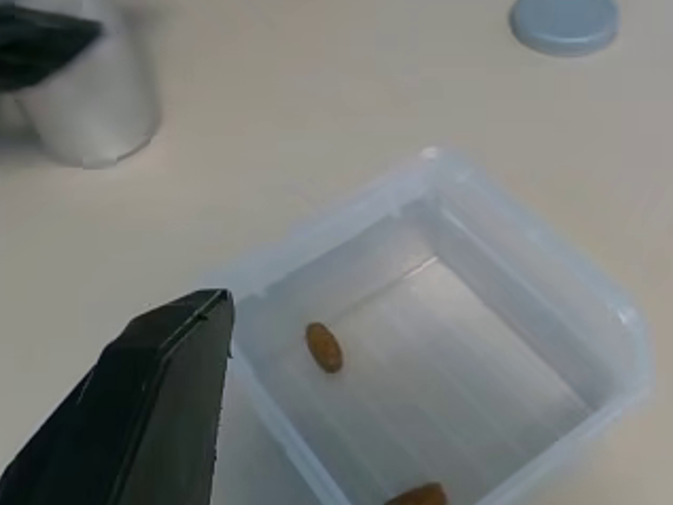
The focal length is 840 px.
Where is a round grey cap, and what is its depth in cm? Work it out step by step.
Location: (561, 18)
Edge pixels: (510, 19), (618, 19)
Size in the image = 618 - 510 = 108 px
True size ~ 5.0 cm
Depth = focal length * true size / size in the image = 840 * 5.0 / 108 = 38.9 cm
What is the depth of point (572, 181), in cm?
32.8
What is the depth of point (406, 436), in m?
0.261
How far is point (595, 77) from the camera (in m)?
0.373
